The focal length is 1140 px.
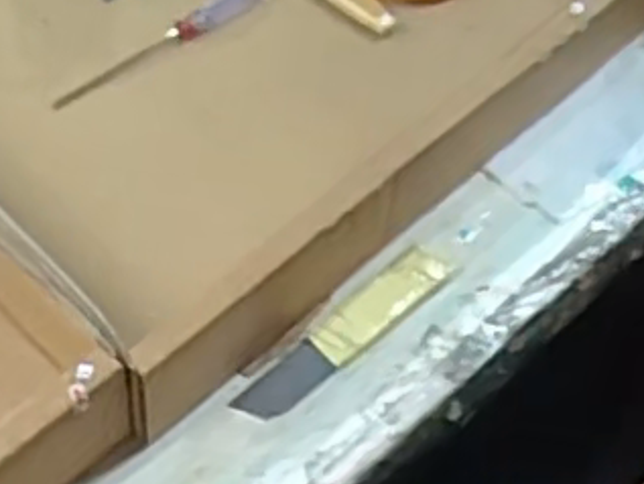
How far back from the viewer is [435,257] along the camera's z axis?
487 mm

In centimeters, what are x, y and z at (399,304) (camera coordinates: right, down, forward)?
(2.9, 2.4, 47.1)

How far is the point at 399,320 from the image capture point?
0.471 m

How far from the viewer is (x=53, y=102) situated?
0.516 m

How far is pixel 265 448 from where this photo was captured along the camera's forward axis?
17.33 inches

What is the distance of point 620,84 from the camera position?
0.555m

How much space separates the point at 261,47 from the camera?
54.6 centimetres

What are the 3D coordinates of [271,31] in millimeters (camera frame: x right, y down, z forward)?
(-25, -102, 552)

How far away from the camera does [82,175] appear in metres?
0.491

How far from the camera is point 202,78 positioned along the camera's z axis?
1.726ft

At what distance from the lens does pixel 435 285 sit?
18.93 inches

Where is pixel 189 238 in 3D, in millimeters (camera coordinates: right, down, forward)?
(-56, -1, 482)
